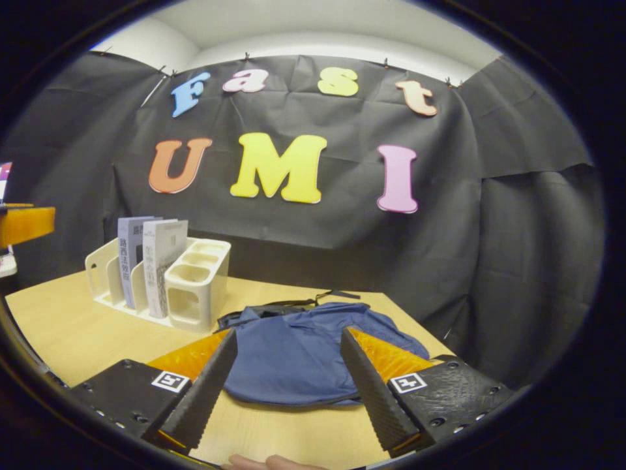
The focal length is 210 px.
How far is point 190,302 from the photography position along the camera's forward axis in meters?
0.343

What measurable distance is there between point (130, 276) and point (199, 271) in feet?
0.595

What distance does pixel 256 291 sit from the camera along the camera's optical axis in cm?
67.1

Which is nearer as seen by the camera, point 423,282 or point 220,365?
point 220,365

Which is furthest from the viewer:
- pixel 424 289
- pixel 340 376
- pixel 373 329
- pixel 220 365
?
pixel 424 289

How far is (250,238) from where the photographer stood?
2.463 ft

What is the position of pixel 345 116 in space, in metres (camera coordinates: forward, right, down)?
(0.791, 0.165, -0.609)

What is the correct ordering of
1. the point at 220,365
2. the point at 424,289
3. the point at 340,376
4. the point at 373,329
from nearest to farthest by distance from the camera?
the point at 220,365
the point at 340,376
the point at 373,329
the point at 424,289

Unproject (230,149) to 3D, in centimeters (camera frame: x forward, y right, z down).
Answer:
(75.9, -33.9, -41.8)

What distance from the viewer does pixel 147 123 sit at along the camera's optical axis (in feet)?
2.245

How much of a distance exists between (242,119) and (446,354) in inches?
47.12

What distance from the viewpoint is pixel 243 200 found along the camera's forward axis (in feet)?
2.500

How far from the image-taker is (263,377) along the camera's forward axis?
23.8 centimetres

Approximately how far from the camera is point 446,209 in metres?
0.744

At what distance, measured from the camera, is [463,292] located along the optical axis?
68.8 centimetres

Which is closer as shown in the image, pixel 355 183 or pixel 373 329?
pixel 373 329

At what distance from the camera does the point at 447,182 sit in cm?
74.1

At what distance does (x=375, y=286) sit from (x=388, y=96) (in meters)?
1.050

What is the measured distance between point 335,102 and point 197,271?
96.5 centimetres

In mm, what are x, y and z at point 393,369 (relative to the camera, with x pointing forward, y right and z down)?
(77, 43, 76)

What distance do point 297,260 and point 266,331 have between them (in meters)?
0.416

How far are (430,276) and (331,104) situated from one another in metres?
0.963
